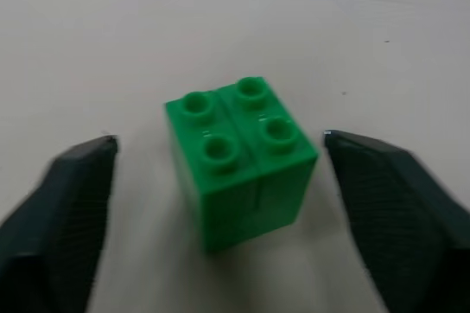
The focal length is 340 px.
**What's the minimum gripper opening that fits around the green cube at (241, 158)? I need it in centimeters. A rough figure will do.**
Maybe 3 cm.

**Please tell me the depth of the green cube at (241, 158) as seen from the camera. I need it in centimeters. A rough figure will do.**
Roughly 9 cm.

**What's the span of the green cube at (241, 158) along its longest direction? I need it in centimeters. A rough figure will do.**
5 cm or so.

